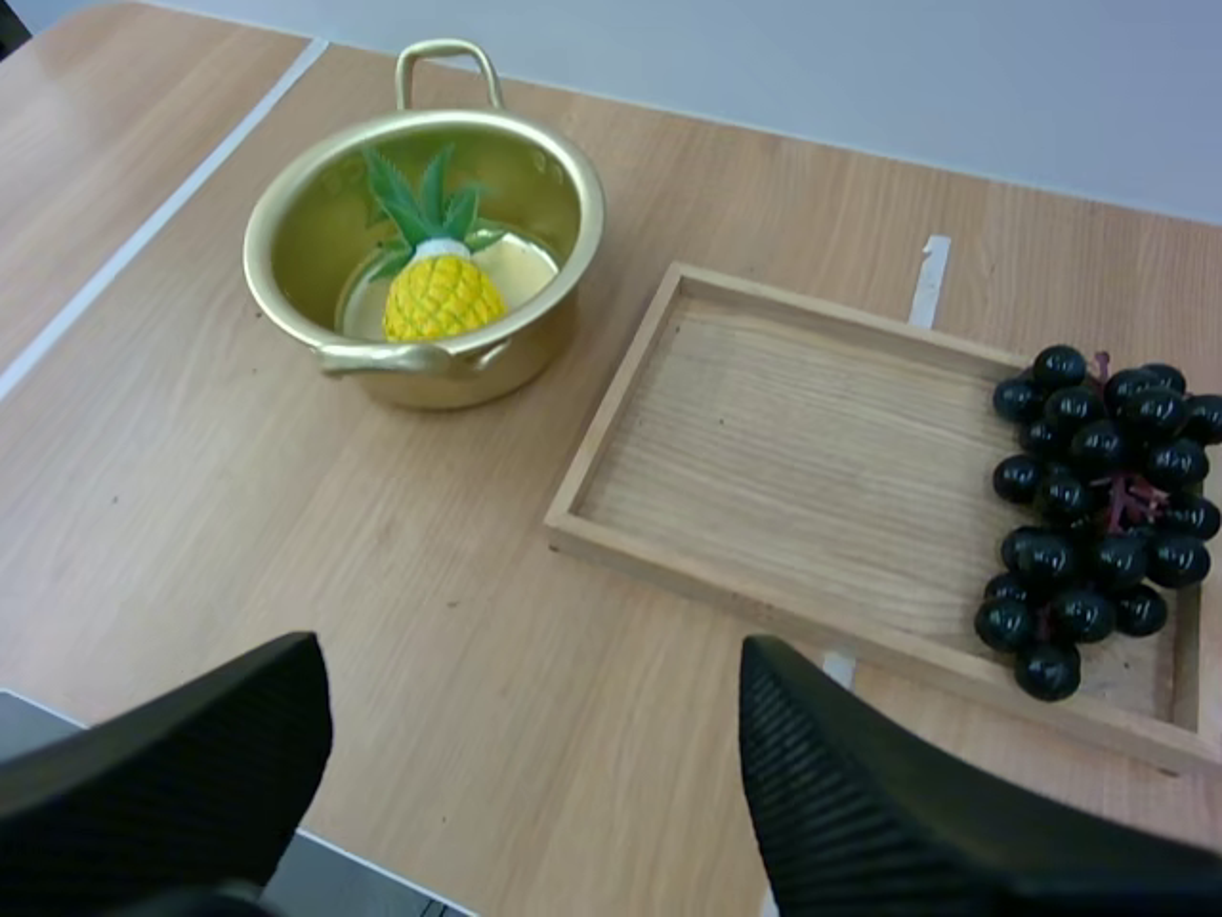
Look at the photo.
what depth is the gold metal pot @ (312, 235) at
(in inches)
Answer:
Close to 15 inches.
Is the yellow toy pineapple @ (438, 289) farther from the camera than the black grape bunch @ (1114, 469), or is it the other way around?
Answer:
Looks like the yellow toy pineapple.
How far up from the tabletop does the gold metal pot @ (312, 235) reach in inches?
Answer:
It's 3 inches tall.
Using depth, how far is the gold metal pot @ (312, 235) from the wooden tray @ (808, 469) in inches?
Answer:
Roughly 11 inches in a straight line.
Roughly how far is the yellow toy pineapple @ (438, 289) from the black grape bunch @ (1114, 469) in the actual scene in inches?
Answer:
11 inches or so.
